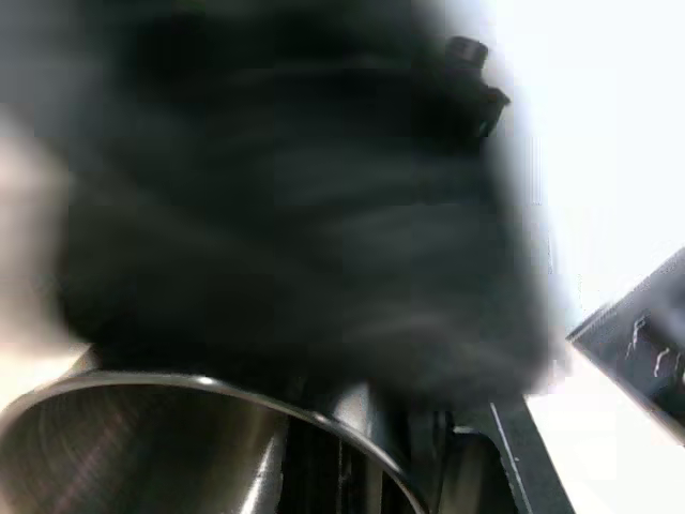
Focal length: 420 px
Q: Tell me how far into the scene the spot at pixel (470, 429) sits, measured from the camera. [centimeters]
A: 5.6 centimeters
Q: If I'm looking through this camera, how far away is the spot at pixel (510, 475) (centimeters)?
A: 6.1 centimeters
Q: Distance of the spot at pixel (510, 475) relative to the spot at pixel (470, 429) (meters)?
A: 0.012 meters
